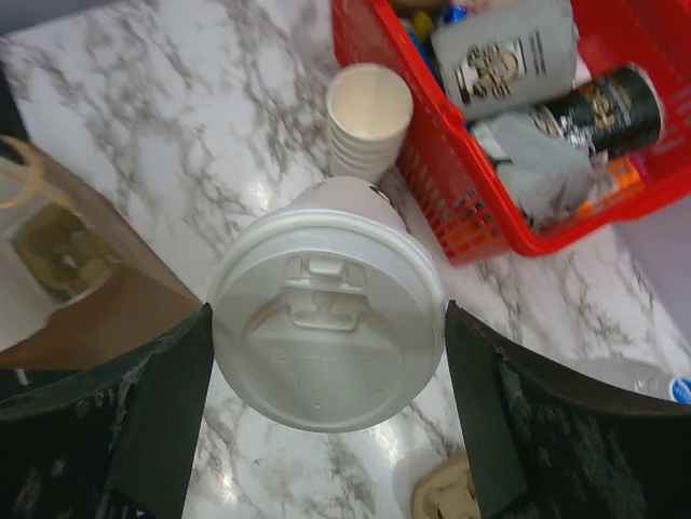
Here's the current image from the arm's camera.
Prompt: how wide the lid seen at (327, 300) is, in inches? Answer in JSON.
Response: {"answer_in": 3.0}

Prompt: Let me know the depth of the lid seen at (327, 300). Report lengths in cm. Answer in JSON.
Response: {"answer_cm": 13.8}

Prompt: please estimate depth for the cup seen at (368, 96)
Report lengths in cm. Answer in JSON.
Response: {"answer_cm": 44.0}

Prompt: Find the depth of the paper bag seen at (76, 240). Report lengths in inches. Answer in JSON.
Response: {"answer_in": 21.2}

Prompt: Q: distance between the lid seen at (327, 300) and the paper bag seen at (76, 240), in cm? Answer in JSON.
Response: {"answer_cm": 53.0}

